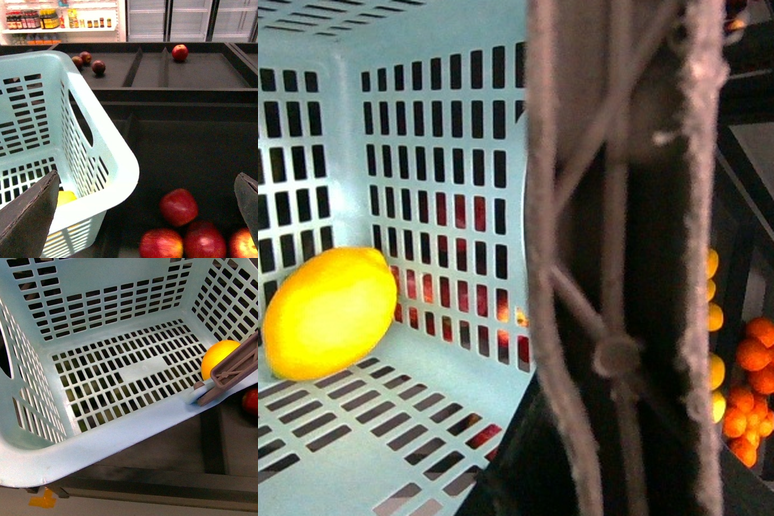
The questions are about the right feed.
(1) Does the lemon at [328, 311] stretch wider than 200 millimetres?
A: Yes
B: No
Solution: B
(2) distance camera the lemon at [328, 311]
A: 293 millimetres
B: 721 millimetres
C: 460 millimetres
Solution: A
